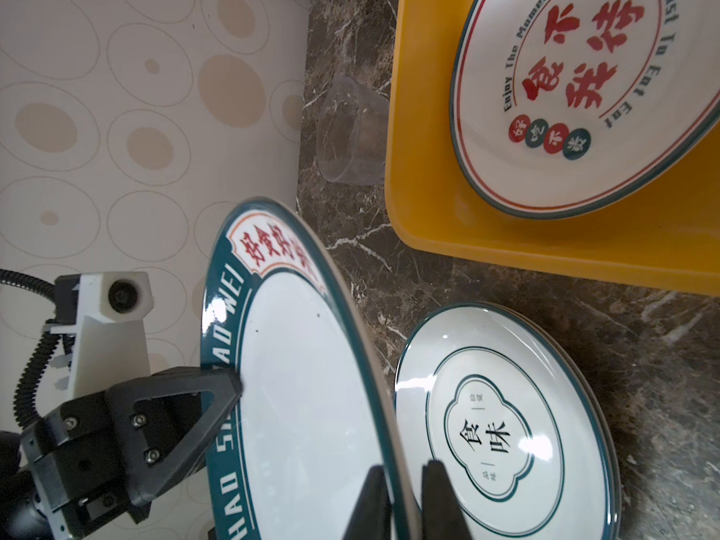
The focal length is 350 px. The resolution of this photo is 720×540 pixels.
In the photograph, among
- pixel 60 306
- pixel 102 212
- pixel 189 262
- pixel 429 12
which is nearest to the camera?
pixel 60 306

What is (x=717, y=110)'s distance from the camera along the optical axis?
135 mm

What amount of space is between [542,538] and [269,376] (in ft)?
0.680

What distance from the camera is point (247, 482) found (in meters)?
0.214

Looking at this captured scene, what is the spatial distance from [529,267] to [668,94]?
0.110m

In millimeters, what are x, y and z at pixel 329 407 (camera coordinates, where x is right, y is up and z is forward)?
(-12, -56, 152)

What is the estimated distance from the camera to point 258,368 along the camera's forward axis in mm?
201

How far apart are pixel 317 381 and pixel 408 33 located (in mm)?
251

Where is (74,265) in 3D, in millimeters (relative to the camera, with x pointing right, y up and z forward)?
(-407, 5, 572)

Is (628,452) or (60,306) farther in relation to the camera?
(60,306)

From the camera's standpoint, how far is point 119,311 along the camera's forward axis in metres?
0.250

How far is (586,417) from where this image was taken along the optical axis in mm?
181

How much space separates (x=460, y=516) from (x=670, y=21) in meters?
0.241

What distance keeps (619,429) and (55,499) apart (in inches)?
12.43

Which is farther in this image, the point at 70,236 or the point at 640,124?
the point at 70,236

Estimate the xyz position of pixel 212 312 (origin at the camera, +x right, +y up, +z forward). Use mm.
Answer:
(-83, -23, 216)

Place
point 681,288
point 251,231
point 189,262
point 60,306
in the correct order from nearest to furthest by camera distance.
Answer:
point 681,288
point 251,231
point 60,306
point 189,262

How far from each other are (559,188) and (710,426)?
0.147 meters

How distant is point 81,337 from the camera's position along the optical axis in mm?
235

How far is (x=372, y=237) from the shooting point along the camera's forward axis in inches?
17.08

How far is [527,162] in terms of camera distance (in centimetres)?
23.8

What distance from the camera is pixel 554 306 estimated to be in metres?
0.230

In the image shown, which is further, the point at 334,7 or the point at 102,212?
the point at 102,212
